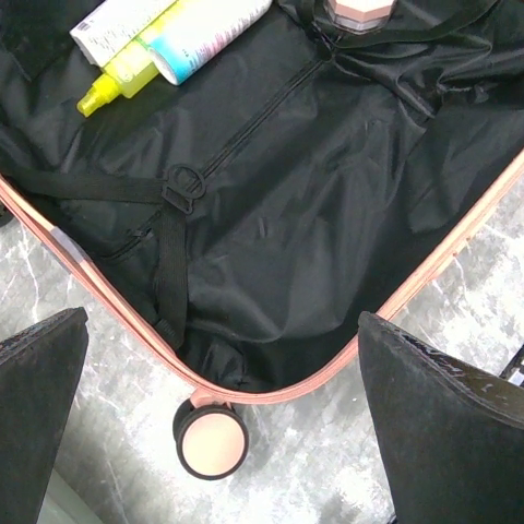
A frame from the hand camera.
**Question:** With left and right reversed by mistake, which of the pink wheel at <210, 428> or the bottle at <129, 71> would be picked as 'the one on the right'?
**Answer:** the bottle

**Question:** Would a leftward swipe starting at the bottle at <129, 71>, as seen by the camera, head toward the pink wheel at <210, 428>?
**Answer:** no

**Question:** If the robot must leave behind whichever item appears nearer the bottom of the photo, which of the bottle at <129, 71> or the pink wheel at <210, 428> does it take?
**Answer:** the bottle

